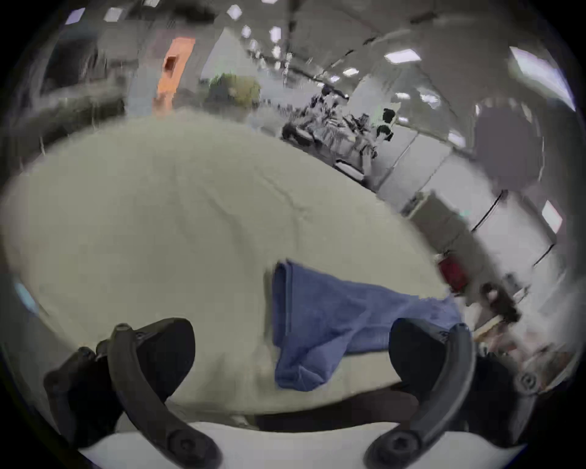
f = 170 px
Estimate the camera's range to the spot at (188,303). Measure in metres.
0.146 m.

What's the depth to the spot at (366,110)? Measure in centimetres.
447.2 cm.

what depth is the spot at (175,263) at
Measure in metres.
0.167 m.

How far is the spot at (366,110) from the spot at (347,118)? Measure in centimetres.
347.8 cm.

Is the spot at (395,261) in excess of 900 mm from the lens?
No.

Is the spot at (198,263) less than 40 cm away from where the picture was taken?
Yes.

